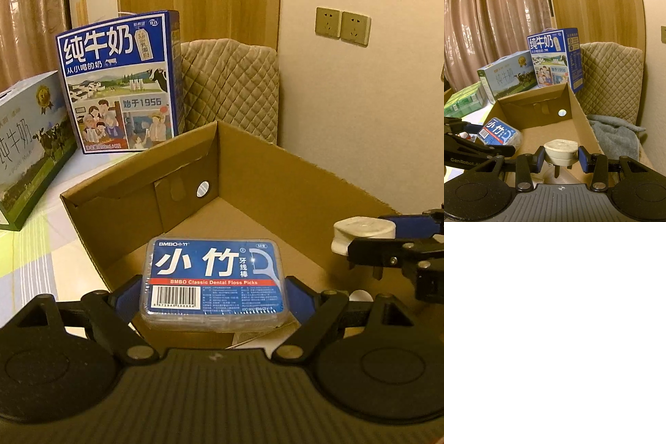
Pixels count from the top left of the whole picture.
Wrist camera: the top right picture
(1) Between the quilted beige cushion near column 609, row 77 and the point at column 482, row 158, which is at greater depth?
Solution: The quilted beige cushion near column 609, row 77
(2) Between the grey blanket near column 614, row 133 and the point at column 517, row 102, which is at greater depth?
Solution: The grey blanket near column 614, row 133
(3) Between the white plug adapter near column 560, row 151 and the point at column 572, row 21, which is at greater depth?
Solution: The point at column 572, row 21
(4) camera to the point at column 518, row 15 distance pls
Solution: Around 111 centimeters
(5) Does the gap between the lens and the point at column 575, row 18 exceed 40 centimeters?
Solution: Yep
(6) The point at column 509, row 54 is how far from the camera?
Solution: Around 140 centimeters
